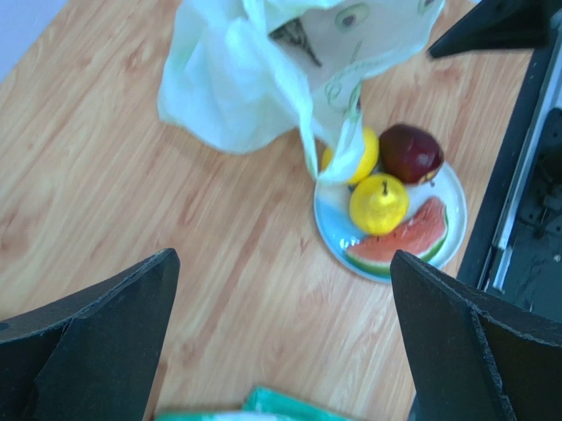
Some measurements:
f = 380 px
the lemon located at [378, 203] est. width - 6.8 cm
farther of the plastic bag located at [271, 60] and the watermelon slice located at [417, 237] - The watermelon slice
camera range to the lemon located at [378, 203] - 43.5 cm
